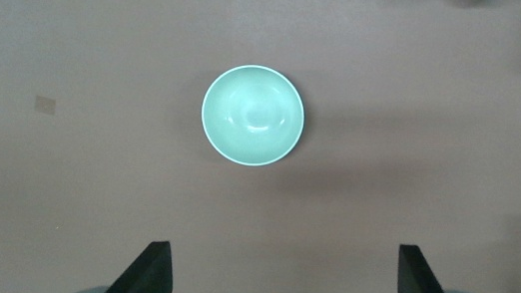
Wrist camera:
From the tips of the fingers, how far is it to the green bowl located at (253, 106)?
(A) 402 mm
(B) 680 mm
A
